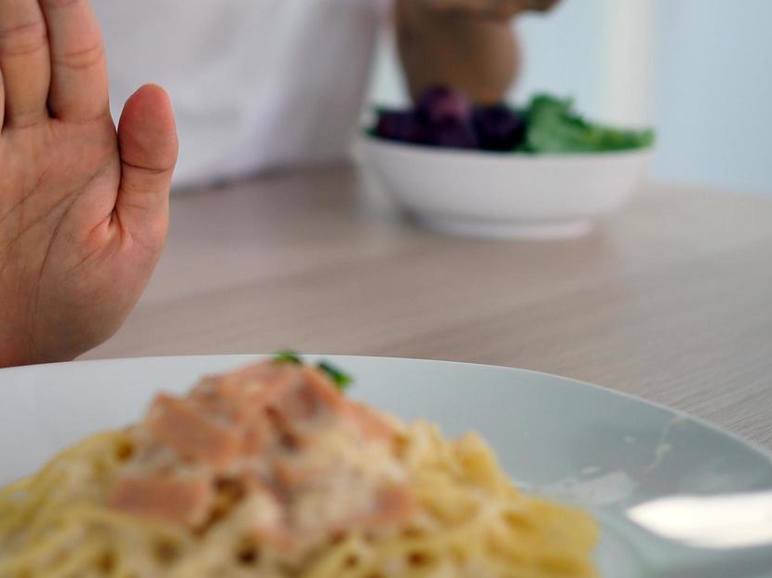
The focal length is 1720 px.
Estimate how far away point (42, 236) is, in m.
0.67
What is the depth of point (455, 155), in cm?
87.1
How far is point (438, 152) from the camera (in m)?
0.88
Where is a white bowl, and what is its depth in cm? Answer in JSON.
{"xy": [506, 188], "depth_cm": 87.4}
